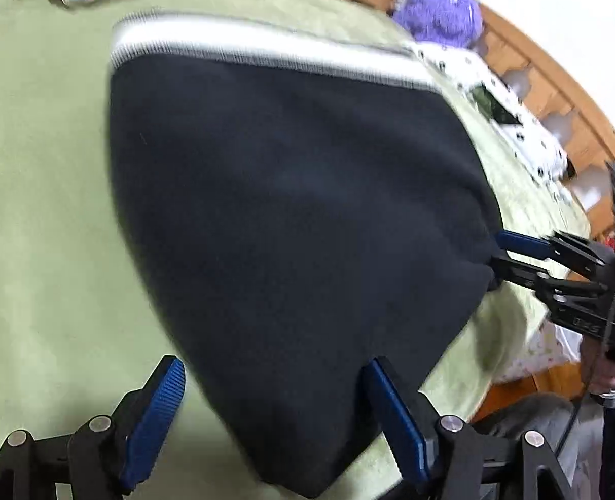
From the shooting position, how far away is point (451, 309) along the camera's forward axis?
6.82 inches

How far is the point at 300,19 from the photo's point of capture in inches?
21.41

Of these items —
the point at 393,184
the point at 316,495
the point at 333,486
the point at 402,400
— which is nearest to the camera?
the point at 402,400

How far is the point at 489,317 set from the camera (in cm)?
26.2

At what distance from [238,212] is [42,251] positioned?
0.366ft

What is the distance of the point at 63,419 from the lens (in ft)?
0.299

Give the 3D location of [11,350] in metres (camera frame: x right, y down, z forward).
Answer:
(-0.139, 0.044, 0.092)

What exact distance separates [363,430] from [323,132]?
6.32 inches

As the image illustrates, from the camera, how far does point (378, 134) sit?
193 mm

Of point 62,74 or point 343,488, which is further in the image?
point 62,74

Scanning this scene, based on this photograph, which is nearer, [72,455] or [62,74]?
[72,455]

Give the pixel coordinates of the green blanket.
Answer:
(2,233)

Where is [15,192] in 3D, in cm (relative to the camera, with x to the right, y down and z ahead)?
(-18.0, -4.3, 12.9)

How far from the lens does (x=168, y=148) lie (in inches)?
5.31

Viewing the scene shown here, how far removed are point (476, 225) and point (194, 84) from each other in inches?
8.56

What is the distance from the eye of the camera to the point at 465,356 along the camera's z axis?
224 mm

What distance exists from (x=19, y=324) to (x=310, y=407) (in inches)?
5.74

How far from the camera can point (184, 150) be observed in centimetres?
13.6
